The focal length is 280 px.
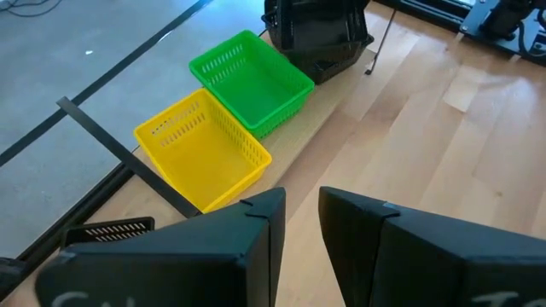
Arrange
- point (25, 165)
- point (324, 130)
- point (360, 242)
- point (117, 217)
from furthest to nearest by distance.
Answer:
point (25, 165) → point (324, 130) → point (117, 217) → point (360, 242)

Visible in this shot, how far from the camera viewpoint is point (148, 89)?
1524 millimetres

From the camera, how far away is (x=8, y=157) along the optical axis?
1.315m

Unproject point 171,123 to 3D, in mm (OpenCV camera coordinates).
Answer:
(-146, -47, 389)

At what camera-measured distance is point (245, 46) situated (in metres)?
0.439

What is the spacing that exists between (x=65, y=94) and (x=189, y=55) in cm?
70.9

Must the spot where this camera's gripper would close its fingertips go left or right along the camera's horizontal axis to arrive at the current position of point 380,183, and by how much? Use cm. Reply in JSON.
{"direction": "right", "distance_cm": 15.2}

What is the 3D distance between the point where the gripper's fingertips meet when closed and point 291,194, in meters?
0.313

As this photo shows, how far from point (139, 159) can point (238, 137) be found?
0.162 meters

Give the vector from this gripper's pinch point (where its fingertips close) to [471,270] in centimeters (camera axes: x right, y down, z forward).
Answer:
(1.6, -0.4, -7.3)

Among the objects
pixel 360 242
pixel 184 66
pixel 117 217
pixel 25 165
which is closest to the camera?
pixel 360 242

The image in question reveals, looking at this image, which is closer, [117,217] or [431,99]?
[117,217]

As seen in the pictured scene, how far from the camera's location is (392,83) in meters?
0.528

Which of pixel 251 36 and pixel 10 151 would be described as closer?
pixel 251 36

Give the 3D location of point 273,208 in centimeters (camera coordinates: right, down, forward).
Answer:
(0.0, 1.5, 7.8)

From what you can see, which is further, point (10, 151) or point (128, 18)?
point (128, 18)

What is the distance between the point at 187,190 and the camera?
38.8 cm

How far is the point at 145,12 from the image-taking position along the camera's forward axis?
72.54 inches

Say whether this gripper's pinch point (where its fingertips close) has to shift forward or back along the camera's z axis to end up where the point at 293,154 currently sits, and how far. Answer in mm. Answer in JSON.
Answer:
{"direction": "forward", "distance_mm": 300}

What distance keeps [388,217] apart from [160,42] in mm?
1941

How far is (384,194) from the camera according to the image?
0.418m

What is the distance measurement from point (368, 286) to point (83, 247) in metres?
0.060

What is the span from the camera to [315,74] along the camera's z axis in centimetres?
44.0

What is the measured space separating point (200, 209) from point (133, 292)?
1.157ft

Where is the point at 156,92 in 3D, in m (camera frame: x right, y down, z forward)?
(-0.652, -0.351, 1.511)

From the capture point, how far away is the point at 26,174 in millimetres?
1272

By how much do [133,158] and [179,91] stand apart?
1.204m
